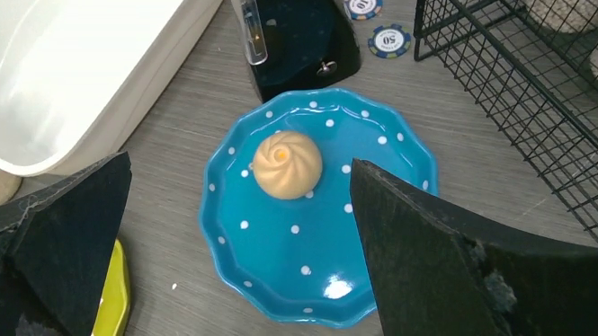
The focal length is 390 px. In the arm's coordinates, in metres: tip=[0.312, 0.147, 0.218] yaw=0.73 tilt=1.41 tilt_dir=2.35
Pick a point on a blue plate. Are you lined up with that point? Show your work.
Blue plate: pixel (284, 242)
Spot straight below the gripper: (318, 256)
Error right in the picture ≈ -0.026 m
Error up in the picture ≈ 0.013 m
Picture right, in the arm's axes = (cos(yaw), sin(yaw)) = (cos(0.73), sin(0.73)) = (0.745, 0.667)
Picture up, in the arm's axes = (-sin(yaw), cos(yaw)) = (-0.667, 0.745)
Move = error right × picture right + error up × picture up = -0.026 × (0.745, 0.667) + 0.013 × (-0.667, 0.745) = (-0.028, -0.008) m
Target = tip + move = (0.312, 0.147) + (-0.028, -0.008) = (0.284, 0.139) m
Distance to move = √((-0.028)² + (-0.008)²) = 0.029 m
Lined up (within 0.02 m)? 0.029 ≥ 0.02, so no
